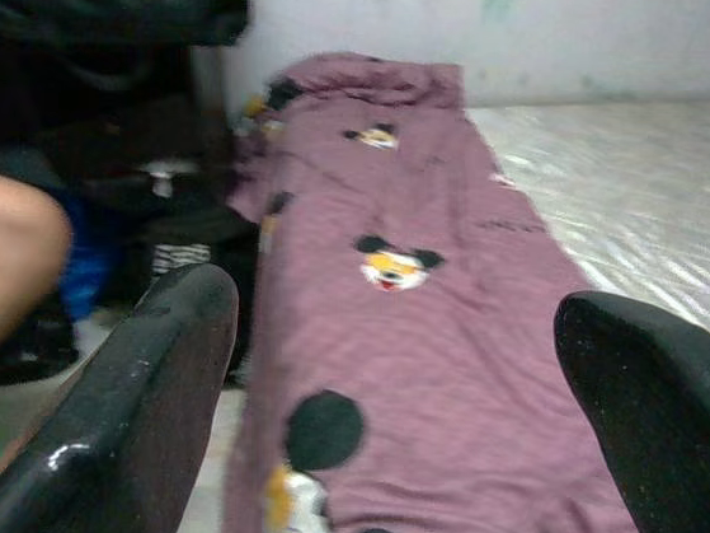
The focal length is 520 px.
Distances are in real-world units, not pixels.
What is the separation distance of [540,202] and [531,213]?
0.313 ft

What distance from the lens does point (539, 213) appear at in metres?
0.927

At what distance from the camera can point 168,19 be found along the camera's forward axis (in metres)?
0.860

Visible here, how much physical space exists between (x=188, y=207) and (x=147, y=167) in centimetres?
11.4

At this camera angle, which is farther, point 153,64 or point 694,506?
point 153,64

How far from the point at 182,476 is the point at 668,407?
0.069 meters

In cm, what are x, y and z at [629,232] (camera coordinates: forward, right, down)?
(86.9, 46.7, -5.9)

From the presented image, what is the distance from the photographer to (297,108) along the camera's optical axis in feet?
4.150

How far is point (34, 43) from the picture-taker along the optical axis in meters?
0.849

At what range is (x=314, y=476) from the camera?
1.603ft

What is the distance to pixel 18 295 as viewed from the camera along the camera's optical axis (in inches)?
25.49

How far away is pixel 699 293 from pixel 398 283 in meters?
0.434

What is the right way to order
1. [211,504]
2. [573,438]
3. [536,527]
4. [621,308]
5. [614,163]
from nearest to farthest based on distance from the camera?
[621,308], [536,527], [573,438], [211,504], [614,163]

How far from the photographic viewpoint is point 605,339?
84 millimetres

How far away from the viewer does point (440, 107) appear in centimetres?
128.3

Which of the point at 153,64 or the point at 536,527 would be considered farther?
the point at 153,64

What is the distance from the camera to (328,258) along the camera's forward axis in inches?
30.80

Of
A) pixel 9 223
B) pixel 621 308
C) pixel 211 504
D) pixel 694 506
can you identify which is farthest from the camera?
pixel 211 504

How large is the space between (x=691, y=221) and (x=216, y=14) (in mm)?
908

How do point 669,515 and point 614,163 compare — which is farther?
point 614,163

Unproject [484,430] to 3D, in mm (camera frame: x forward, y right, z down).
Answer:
(515, 130, 165)

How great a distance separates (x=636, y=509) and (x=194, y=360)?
0.070 metres

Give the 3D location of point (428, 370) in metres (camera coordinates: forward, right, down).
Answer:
(0.585, 0.083, 0.118)
